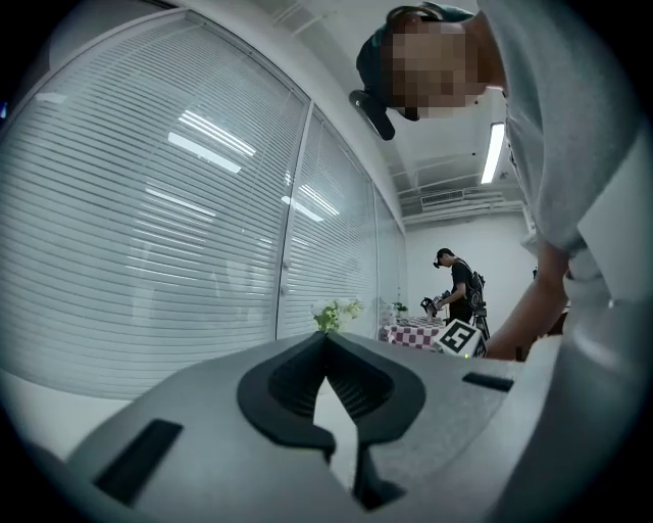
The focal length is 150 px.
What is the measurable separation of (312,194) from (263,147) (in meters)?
0.313

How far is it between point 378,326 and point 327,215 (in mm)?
1095

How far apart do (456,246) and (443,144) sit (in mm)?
2068

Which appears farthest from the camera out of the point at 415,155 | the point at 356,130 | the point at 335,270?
the point at 415,155

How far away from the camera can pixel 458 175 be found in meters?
2.258

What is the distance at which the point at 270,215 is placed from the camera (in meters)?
0.537

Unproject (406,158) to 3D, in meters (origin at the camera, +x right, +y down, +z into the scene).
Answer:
(1.391, -1.759, 2.192)

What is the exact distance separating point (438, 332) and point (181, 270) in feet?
5.650

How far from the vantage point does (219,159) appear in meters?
0.379

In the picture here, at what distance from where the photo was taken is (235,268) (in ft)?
1.380

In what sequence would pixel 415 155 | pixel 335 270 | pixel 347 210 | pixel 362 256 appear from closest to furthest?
pixel 335 270
pixel 347 210
pixel 362 256
pixel 415 155

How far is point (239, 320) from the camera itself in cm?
41.1

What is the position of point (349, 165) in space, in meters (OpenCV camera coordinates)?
(0.196, -0.781, 1.143)

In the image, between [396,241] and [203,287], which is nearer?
[203,287]

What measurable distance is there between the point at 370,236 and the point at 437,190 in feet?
8.748

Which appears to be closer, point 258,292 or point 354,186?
point 258,292

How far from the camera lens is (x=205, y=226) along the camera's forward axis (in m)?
0.354

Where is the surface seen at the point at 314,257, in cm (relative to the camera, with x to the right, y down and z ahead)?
(-5.0, -1.5, 71.2)

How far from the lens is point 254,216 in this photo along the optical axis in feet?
1.581

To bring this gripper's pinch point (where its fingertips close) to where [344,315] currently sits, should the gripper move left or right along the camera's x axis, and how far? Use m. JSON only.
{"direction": "right", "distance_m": 0.046}

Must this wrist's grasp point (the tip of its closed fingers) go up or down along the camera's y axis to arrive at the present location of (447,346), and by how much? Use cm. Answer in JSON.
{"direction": "down", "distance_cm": 9.5}

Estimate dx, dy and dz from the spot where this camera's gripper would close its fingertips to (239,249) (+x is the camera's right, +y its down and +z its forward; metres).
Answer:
(-0.271, -0.088, 0.325)

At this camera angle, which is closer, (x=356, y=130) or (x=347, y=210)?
(x=347, y=210)

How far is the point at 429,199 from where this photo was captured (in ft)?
8.839

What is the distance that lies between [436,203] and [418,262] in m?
1.282

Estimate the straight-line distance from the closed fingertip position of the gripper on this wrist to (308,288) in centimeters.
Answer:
56.3

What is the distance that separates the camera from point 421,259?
3074 millimetres
